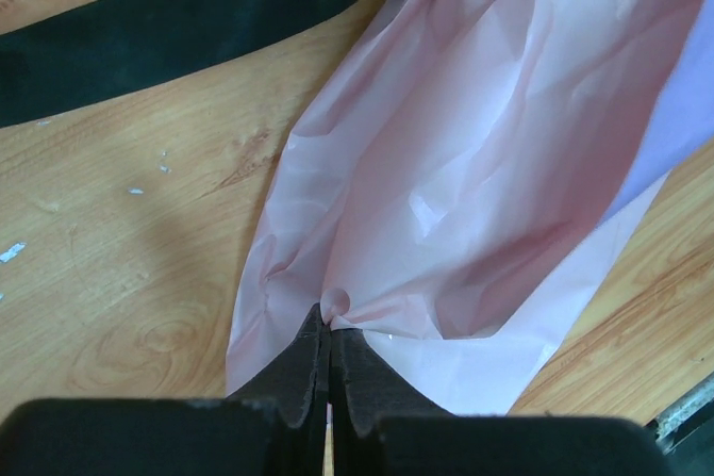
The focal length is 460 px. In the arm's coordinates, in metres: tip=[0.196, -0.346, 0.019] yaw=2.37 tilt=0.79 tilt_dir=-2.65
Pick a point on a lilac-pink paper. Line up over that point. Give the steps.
Lilac-pink paper: pixel (505, 117)
Where the gripper would land: (319, 304)
Gap right in the image ≈ 0.042 m
Gap up in the image ≈ 0.060 m
Image right, in the arm's axes = (cos(yaw), sin(yaw)) = (cos(2.37), sin(2.37)) = (-0.717, 0.697)
Image up, in the arm's axes = (-sin(yaw), cos(yaw)) = (-0.697, -0.717)
Move = gap right × image right + gap up × image up = 0.042 × (-0.717, 0.697) + 0.060 × (-0.697, -0.717) = (-0.072, -0.014) m
New position = tip + move = (0.196, -0.346) + (-0.072, -0.014) = (0.124, -0.360) m
Distance to move = √((-0.072)² + (-0.014)²) = 0.073 m
Lined up to begin with (within 0.02 m)? 0.073 ≥ 0.02, so no
